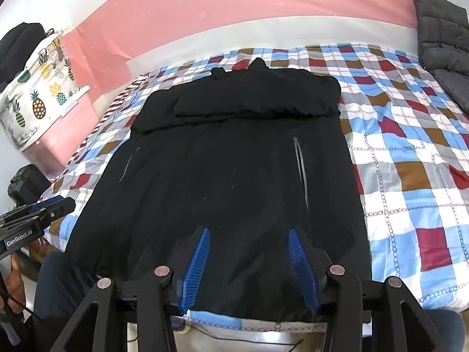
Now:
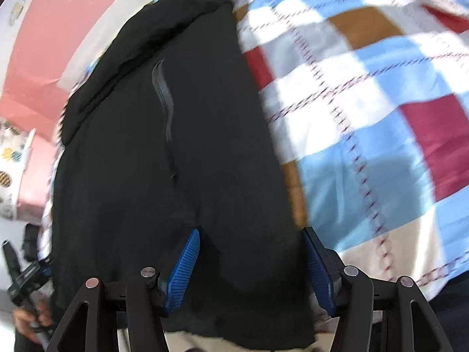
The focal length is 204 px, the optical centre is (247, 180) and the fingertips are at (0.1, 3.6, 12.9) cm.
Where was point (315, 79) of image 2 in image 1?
[382, 202]
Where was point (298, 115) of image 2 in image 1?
[372, 220]
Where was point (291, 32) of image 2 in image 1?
[375, 165]
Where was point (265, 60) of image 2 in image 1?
[360, 177]
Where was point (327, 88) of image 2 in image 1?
[387, 210]
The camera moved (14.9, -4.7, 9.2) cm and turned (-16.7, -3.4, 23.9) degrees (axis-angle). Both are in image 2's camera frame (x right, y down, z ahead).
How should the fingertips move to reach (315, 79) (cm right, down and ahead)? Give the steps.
Match in image 1: (382, 202)
Lens distortion: too large to triangulate
Depth by eye ≈ 14.2 cm
Right of the camera ≈ 5.5 cm
Down from the camera ≈ -8.1 cm
Offset = (right, down, depth) - fingertips = (5.5, -8.1, 14.2) - (0.1, 3.6, 12.9) = (5.4, -11.7, 1.3) cm
Between the fingers? no
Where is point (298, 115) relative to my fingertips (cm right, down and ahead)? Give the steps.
Match in image 1: (372, 220)
Lens distortion: too large to triangulate
Depth by eye ≈ 13.8 cm
Right of the camera ≈ 3.7 cm
Down from the camera ≈ -4.6 cm
Offset = (right, down, depth) - fingertips = (3.7, -4.6, 13.8) - (0.1, 3.6, 12.9) = (3.6, -8.2, 0.9) cm
Between the fingers? no
